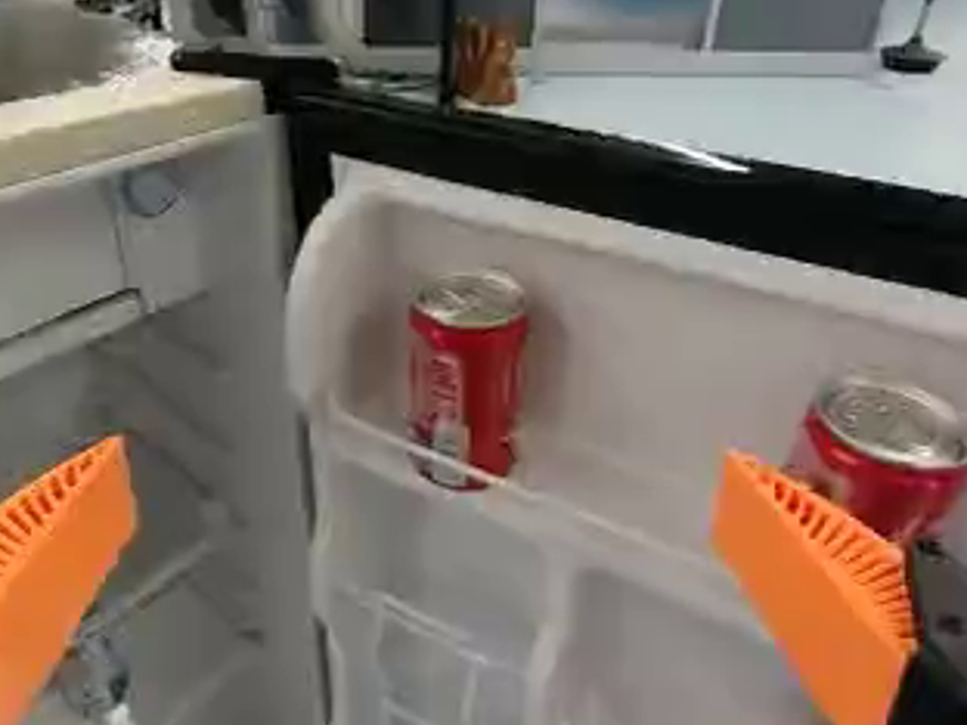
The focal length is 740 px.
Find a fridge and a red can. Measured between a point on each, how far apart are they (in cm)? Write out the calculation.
Fridge: at (516, 676), depth: about 42.1 cm
Red can: at (469, 320), depth: about 33.7 cm
Gap in the image plane: about 20.8 cm
Depth gap = 42.1 - 33.7 = 8.4 cm
Total distance = sqrt(gap in the image plane^2 + depth gap^2) = sqrt(20.8^2 + 8.4^2) = 22.4 cm
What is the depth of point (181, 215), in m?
0.495
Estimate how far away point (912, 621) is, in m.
0.122
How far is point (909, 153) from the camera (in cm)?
289.0
